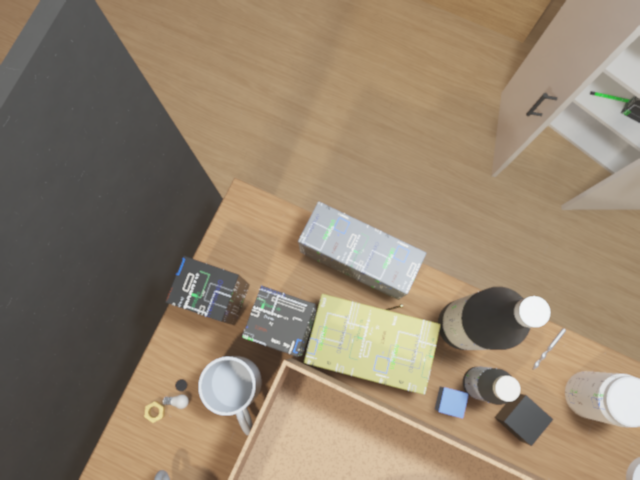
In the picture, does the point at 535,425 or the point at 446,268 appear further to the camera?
the point at 446,268

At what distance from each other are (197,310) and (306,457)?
0.275 m

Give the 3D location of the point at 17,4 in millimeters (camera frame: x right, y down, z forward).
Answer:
(-1001, -780, 1912)

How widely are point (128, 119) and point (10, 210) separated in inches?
7.54

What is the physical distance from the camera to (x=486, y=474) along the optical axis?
833 mm

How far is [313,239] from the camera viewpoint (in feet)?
2.635

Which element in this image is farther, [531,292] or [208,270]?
[531,292]

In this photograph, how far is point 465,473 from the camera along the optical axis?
83.3cm

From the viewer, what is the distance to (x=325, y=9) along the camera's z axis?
6.257ft

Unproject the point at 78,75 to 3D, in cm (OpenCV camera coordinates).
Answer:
(-23.1, -15.7, 55.3)

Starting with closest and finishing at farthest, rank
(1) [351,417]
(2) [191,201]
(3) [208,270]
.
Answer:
1. (3) [208,270]
2. (1) [351,417]
3. (2) [191,201]

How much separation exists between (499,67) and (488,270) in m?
0.665

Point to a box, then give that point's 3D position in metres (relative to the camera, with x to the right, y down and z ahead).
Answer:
(360, 251), at (0.056, 0.016, 0.800)

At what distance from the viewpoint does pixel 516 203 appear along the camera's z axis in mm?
1783

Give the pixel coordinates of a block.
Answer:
[524, 419]

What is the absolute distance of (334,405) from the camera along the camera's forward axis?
851mm

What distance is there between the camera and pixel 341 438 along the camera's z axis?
0.843 m

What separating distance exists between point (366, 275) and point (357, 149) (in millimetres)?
1068

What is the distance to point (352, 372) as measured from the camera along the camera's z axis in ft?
2.628
